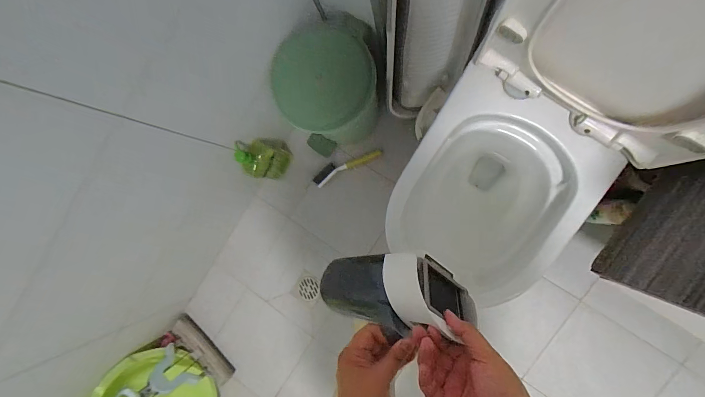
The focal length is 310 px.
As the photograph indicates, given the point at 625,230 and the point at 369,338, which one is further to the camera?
the point at 625,230

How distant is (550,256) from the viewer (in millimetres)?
619

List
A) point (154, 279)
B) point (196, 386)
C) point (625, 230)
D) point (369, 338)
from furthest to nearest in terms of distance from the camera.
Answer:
point (196, 386), point (154, 279), point (625, 230), point (369, 338)

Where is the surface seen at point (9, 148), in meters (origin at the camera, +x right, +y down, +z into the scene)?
(-0.455, -0.067, 0.415)

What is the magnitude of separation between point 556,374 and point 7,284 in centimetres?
131.0

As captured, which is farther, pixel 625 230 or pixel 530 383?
pixel 530 383

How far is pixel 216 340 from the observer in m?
1.150

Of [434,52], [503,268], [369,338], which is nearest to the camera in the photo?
[369,338]

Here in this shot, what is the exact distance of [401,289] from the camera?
0.394m

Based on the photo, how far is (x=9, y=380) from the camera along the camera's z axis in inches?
25.21

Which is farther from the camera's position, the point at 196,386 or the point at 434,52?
the point at 196,386

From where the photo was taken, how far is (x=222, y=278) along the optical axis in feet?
3.754

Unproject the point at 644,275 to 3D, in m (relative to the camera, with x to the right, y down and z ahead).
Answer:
(0.439, 0.116, 0.470)

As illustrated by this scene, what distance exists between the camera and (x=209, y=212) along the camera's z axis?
1.022 meters

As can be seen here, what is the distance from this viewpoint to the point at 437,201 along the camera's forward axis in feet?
2.489

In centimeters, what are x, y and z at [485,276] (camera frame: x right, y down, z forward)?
(29.3, 17.2, 69.0)

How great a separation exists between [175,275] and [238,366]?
42.2cm

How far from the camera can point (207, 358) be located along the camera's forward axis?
1.101 m

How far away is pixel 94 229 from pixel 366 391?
655mm

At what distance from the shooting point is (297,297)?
1.143 metres

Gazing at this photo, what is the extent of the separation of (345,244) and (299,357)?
0.450 m

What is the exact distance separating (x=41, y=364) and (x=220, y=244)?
0.519m

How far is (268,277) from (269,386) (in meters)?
0.389
